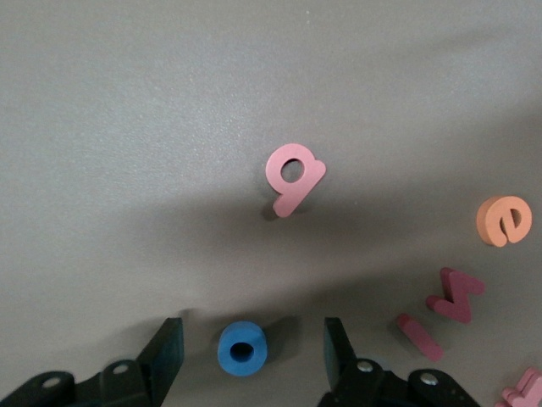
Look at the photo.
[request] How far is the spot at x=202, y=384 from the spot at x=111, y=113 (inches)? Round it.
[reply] 6 inches
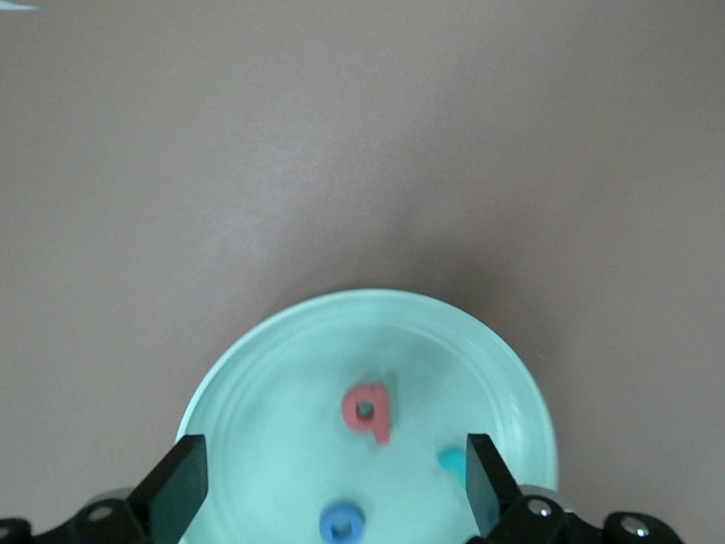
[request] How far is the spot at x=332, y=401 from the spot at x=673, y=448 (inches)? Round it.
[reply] 8 inches
